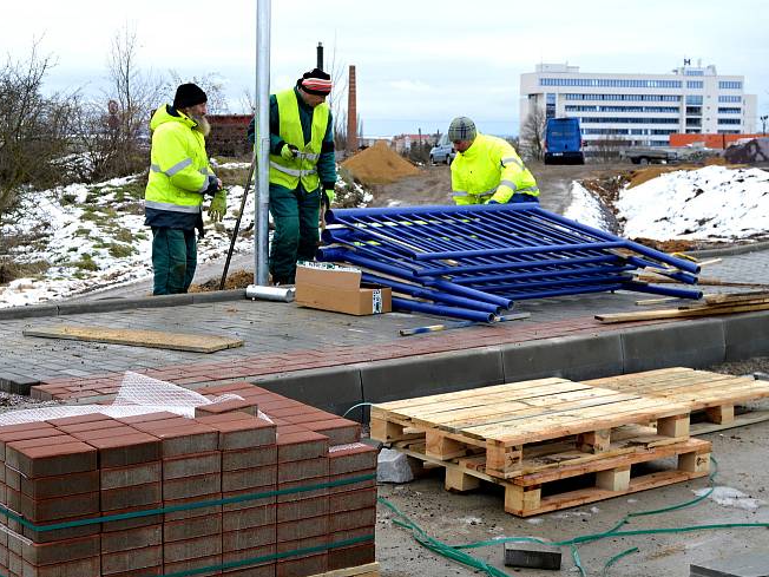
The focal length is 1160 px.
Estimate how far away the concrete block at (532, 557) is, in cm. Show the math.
Opposite edges: (503, 553), (562, 557)
Physical size: about 27.8 cm
Size in the image = sqrt((562 - 503)^2 + (557 - 553)^2) = 59 px
Distance = focal length * physical size / size in the image = 1160 * 27.8 / 59 = 546.6 cm
